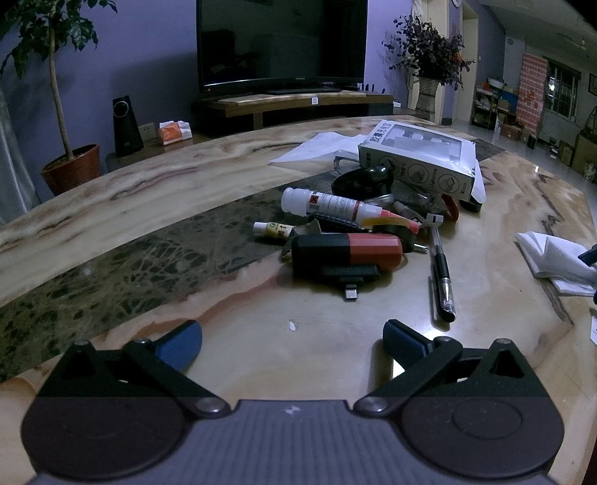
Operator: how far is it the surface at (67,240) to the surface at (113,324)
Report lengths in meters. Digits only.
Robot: 0.173
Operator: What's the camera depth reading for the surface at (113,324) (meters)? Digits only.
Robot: 0.156
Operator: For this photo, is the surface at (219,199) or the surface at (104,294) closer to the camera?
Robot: surface at (104,294)
